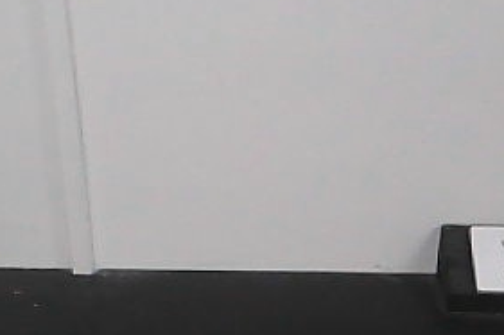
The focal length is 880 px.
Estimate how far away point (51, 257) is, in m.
1.088
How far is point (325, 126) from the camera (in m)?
1.012
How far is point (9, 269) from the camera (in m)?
1.092
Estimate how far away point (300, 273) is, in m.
1.082
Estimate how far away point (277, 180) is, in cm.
104.4
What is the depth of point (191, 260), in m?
1.086
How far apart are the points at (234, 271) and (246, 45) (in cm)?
28.1
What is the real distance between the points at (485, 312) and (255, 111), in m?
0.345
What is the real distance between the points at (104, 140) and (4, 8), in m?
0.180
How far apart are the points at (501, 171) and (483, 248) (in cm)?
9.2
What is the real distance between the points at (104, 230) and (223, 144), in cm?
18.4
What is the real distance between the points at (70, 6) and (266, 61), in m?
0.220
